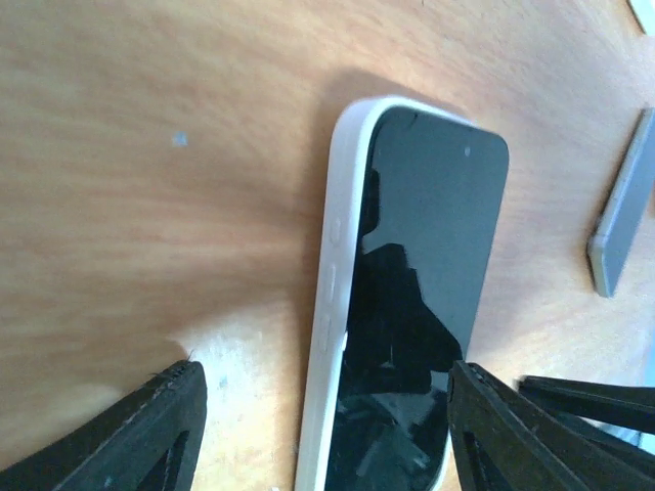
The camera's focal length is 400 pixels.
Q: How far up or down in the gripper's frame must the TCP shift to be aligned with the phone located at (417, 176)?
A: Up: 3.9 cm.
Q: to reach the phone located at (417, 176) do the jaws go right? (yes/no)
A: Yes.
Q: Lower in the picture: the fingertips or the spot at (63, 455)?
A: The spot at (63, 455).
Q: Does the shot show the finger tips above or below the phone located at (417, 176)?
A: Below.
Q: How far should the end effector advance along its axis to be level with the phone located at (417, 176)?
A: About 4.2 cm.
